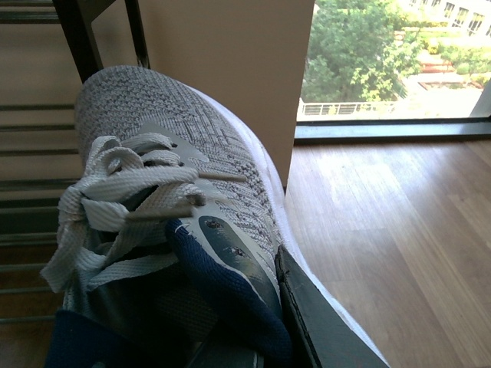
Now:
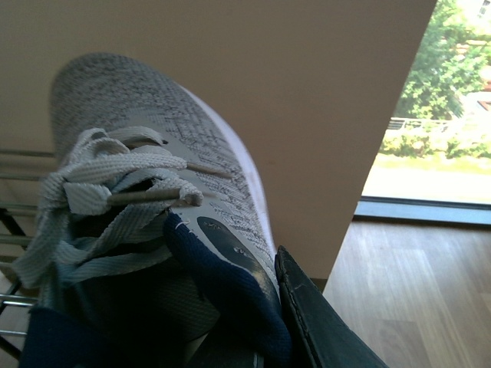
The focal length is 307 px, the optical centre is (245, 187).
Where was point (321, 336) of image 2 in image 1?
on the gripper
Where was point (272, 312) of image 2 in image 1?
on the gripper
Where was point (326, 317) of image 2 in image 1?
on the gripper
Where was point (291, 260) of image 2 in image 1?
on the gripper
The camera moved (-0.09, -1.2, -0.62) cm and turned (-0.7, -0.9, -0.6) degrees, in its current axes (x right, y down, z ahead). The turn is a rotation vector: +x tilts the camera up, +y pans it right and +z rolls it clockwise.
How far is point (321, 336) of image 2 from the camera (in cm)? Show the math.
Match in image 1: it moves with the camera, so can't triangulate
Depth ≈ 6.2 cm
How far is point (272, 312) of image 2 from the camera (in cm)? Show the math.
Match in image 1: it moves with the camera, so can't triangulate
Depth ≈ 6.4 cm
